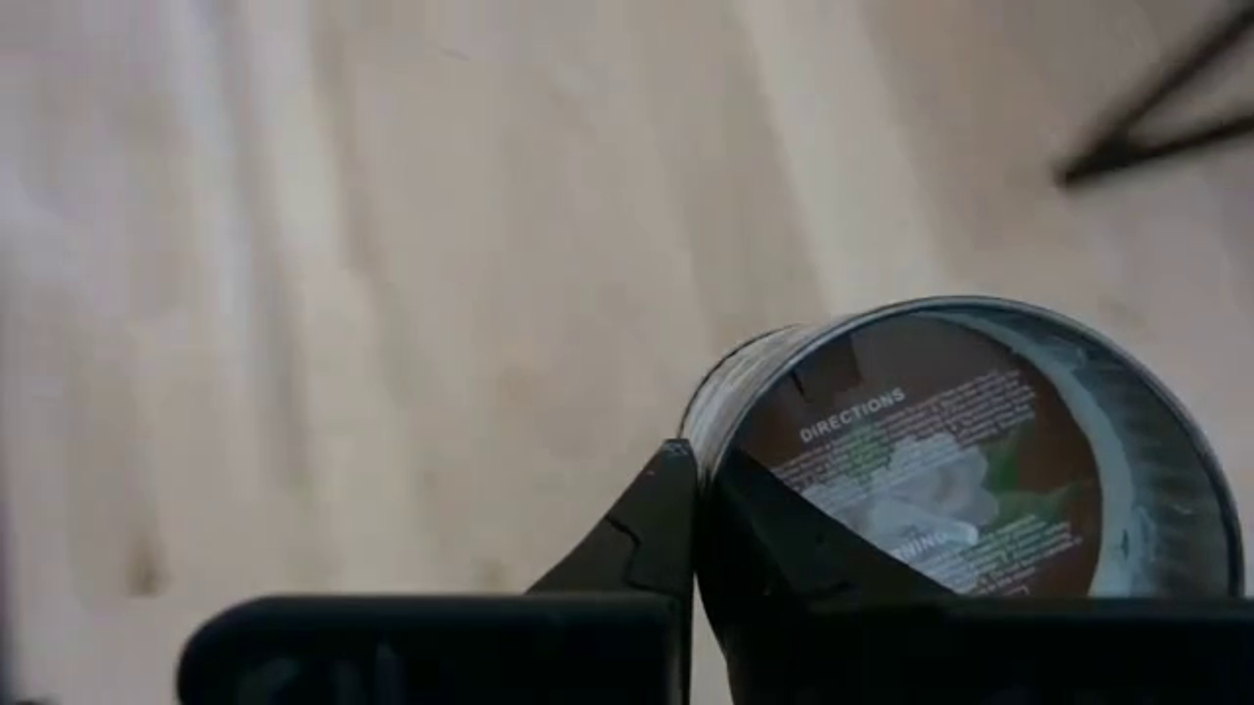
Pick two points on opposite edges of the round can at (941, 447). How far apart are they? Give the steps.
True size ≈ 8.9 cm
Edges: (694, 447), (1207, 447)
Size in pixels = 1207 − 694 = 513 px
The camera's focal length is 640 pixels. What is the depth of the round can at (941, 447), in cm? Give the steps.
Distance = focal length × true size ÷ size in pixels = 640 × 8.9 ÷ 513 = 11.1 cm
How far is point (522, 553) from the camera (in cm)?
26.8
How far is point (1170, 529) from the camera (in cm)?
11.0
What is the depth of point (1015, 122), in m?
0.247
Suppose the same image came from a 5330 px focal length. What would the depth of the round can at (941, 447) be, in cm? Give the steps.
Distance = focal length × true size ÷ size in pixels = 5330 × 8.9 ÷ 513 = 92.5 cm
